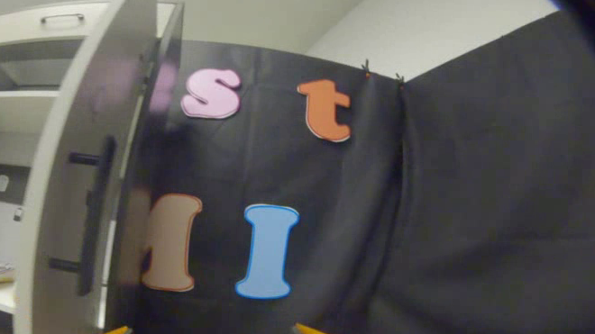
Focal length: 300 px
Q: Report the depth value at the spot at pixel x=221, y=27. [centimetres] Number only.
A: 200.7
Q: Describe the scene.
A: Large colorful letter shapes, including a pink s and an orange t, are on a black cloth backdrop. An open cabinet door with a dark handle is on the left, with white shelves behind it. Two yellow tips, likely the gripper's, show at the bottom edge.
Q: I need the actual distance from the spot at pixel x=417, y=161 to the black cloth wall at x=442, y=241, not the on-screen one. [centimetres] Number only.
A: 33.3
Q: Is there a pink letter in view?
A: Yes, there is a pink letter s.
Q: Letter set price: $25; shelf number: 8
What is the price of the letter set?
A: $25
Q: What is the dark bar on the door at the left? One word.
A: Handle
